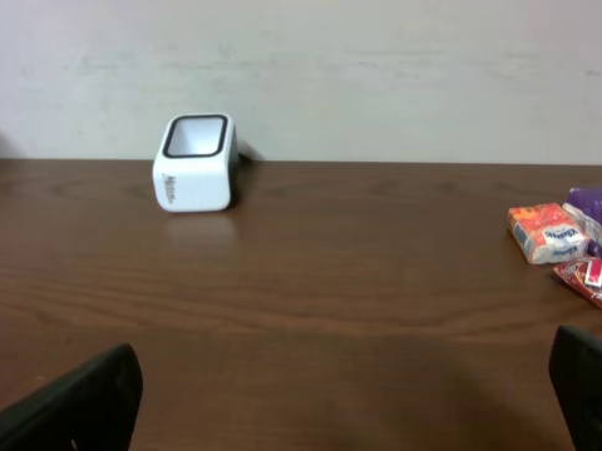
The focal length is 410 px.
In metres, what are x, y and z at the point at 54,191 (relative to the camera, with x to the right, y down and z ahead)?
(-0.336, -0.047, 0.584)

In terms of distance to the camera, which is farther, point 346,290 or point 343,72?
point 343,72

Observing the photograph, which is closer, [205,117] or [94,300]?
[94,300]

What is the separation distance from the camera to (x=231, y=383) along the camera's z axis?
290mm

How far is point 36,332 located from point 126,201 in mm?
228

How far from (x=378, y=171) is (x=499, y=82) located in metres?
0.199

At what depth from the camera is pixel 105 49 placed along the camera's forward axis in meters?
0.582

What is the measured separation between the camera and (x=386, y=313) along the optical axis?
0.336 meters

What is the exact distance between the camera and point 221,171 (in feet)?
1.559

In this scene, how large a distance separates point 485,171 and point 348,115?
0.211m

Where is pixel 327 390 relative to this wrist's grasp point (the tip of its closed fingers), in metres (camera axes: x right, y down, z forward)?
(0.011, 0.079, 0.184)

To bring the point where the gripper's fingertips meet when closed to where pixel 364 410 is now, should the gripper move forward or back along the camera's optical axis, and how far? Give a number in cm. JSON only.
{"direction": "forward", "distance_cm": 16.9}

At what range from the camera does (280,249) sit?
0.428m

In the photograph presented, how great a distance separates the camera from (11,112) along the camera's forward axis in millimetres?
656

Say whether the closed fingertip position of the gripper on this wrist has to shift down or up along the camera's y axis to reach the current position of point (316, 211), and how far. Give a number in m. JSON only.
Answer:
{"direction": "up", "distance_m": 0.052}

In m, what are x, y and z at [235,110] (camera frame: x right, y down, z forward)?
(-0.094, -0.166, 0.597)

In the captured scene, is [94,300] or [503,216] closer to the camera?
[94,300]

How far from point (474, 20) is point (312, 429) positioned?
494 mm

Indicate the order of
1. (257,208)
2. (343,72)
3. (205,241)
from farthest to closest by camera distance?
(343,72) → (257,208) → (205,241)

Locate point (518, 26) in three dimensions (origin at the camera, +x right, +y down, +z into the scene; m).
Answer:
(0.271, -0.248, 0.481)

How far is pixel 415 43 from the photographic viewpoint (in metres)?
0.510

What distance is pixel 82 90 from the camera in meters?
0.619

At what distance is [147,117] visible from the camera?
0.624 m

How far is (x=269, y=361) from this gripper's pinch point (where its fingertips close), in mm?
223

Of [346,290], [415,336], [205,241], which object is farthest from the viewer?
[205,241]

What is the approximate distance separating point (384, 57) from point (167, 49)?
0.966 ft

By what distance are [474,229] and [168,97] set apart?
1.503 ft
